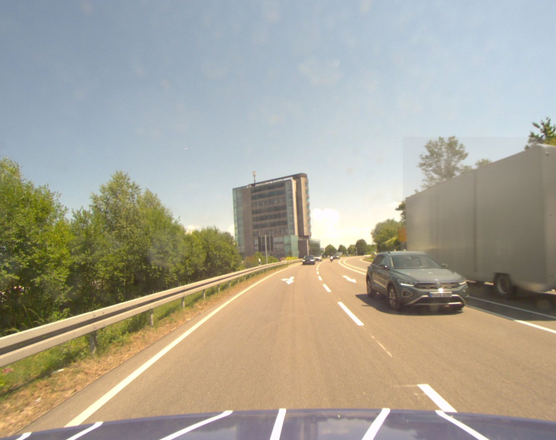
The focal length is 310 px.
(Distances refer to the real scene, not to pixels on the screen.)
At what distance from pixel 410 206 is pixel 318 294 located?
822 inches

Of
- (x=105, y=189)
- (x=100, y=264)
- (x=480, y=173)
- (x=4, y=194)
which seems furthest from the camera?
(x=480, y=173)

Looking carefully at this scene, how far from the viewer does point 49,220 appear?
1524 cm

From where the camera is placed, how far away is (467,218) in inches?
423

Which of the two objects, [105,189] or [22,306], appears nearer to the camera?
[22,306]

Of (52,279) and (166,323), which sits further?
(52,279)

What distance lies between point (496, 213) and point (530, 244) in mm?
1651

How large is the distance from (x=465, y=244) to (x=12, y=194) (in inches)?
740

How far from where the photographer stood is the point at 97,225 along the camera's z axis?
810 inches

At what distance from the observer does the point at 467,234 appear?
10688mm

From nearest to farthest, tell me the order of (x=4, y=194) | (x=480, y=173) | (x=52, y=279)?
1. (x=4, y=194)
2. (x=52, y=279)
3. (x=480, y=173)

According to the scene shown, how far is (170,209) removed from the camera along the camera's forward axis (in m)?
33.0

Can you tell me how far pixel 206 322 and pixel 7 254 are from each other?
442 inches

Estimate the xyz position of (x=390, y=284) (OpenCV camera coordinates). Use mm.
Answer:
(3386, 1955, 8965)

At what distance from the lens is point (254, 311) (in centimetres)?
894

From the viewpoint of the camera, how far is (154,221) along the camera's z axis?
2538 centimetres

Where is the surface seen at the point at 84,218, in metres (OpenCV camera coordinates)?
(-12.74, 0.03, 20.60)

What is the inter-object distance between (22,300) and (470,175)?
101 feet

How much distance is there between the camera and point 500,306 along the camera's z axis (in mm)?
8660

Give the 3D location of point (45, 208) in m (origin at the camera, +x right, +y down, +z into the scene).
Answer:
(-11.10, -0.45, 15.00)

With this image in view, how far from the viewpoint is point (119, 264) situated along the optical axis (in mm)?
19976

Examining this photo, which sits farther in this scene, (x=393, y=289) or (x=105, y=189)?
(x=105, y=189)

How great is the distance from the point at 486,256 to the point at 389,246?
38.6 metres
